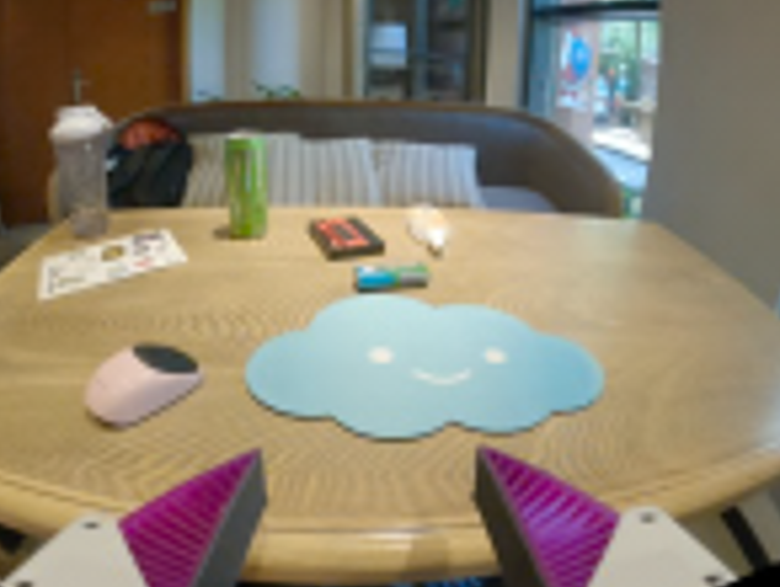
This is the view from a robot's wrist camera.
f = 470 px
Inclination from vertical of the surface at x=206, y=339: 90 deg
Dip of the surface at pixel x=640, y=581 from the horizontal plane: 27 deg
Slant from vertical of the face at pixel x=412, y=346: 89 deg
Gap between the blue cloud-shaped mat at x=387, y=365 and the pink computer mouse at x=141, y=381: 4 centimeters
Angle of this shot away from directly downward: 61 deg
